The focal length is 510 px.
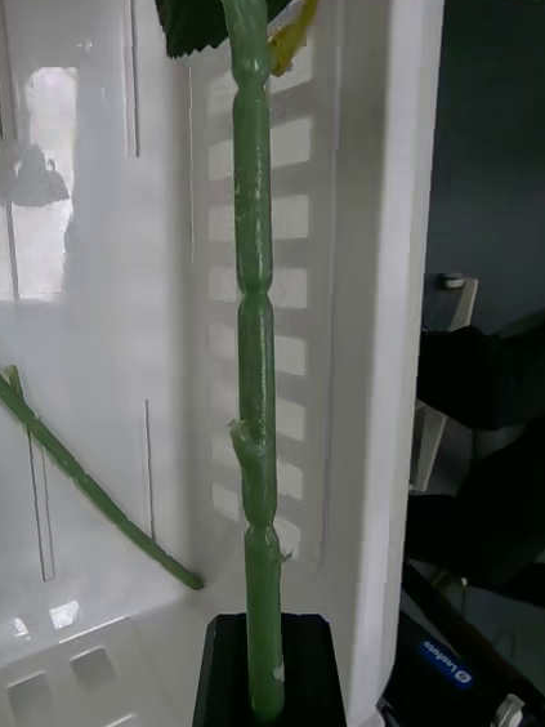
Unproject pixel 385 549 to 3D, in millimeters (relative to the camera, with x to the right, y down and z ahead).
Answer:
(41, 68, 184)

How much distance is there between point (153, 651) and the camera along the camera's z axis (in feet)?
0.722

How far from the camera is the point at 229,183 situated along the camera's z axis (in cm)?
20.2

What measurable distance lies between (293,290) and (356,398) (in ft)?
0.149

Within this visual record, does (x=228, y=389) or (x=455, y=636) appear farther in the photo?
(x=455, y=636)

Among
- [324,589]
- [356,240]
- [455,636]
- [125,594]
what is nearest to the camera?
[356,240]

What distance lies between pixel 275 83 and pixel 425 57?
50 mm

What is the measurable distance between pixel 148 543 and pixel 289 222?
15.8 cm

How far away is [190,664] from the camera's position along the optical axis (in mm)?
214

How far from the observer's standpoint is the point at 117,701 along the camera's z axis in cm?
19.5

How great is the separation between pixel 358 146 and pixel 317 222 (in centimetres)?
2.7

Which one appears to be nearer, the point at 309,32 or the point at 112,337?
the point at 309,32

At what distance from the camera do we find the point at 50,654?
0.212 meters

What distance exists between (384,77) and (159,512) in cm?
19.6

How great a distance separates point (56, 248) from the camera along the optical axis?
0.192 meters

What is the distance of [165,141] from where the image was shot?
0.689 ft

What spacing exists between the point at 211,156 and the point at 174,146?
0.060ft

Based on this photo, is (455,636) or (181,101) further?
(455,636)

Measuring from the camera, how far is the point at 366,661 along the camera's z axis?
0.619 ft

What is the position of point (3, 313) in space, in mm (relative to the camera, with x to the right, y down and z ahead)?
(-99, -18, 183)

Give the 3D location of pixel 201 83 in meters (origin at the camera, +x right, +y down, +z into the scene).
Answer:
(-0.029, -0.113, 0.206)

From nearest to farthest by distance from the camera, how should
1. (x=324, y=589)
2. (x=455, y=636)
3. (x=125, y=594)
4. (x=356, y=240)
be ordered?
(x=356, y=240) < (x=324, y=589) < (x=125, y=594) < (x=455, y=636)

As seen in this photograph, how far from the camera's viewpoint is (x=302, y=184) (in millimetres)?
173
